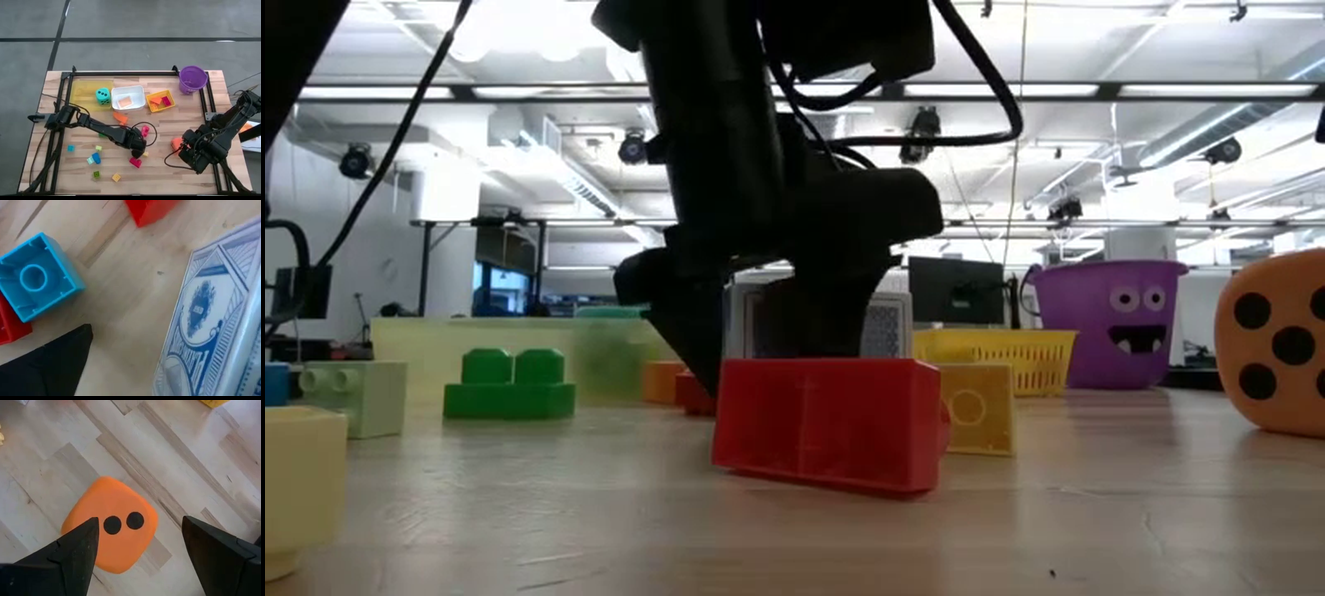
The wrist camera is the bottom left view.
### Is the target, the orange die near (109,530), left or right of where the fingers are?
left

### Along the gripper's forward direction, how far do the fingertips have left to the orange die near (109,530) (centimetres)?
approximately 5.1 cm

